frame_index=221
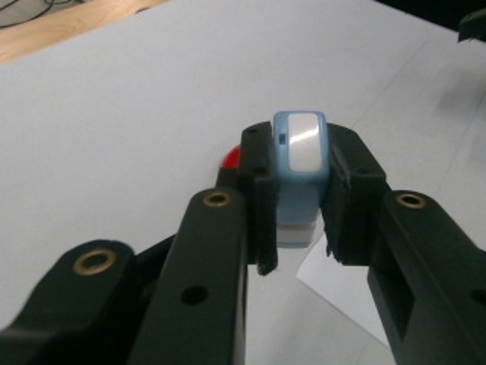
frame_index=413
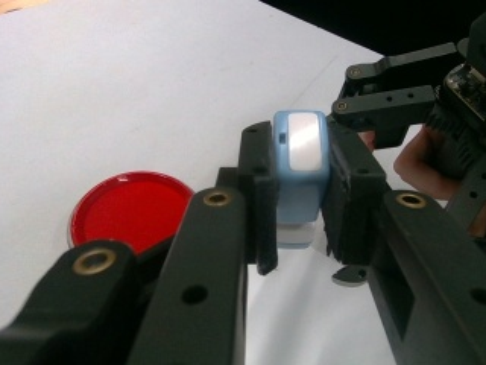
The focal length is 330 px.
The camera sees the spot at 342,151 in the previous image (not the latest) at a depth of 9.6 cm.
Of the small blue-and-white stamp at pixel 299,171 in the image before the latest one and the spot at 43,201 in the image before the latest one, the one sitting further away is the spot at 43,201 in the image before the latest one.
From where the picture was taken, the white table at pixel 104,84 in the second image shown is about 30.8 cm away.
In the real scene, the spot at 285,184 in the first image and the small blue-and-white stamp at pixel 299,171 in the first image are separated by 0.6 cm, point to point.
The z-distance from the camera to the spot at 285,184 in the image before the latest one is 9.9 cm.
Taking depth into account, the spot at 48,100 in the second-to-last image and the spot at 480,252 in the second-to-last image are 33.1 cm apart.
